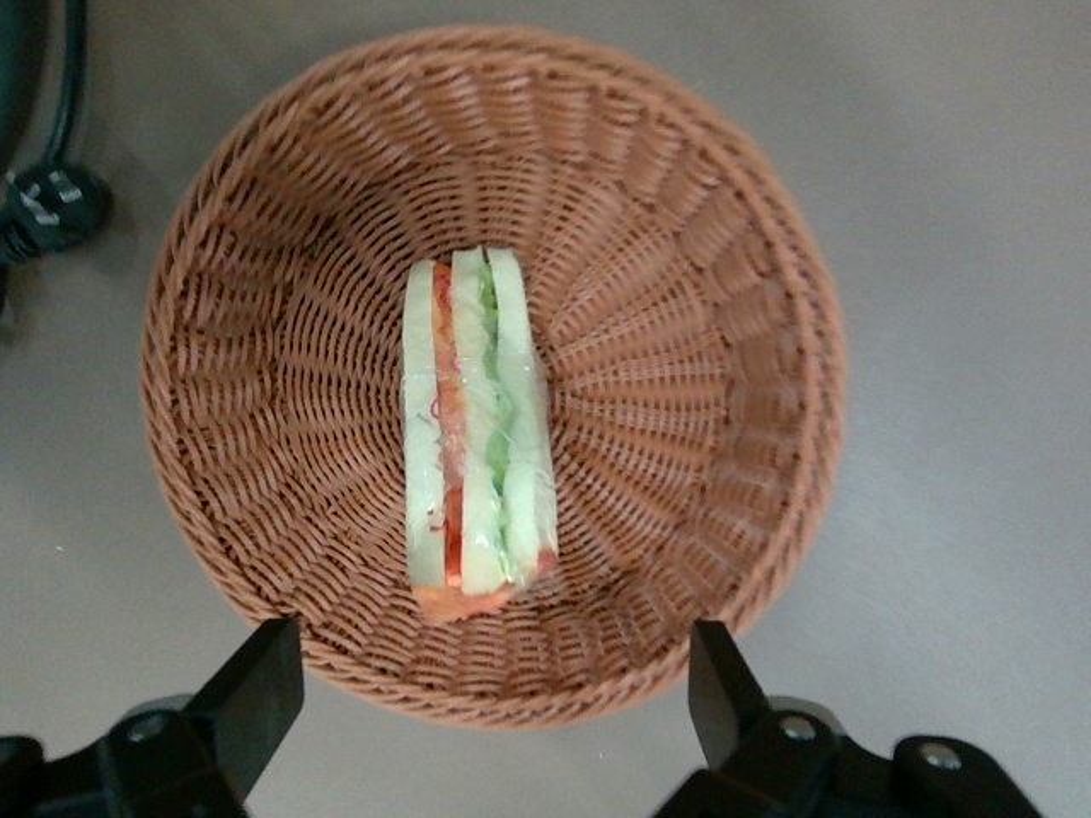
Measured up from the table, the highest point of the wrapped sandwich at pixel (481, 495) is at 0.095 m.
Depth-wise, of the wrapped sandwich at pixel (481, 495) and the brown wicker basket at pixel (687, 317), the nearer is the wrapped sandwich.
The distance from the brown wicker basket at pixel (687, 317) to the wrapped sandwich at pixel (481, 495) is 0.131 m.
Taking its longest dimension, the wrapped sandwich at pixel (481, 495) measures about 0.144 m.
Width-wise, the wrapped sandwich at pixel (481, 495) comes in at 0.054 m.
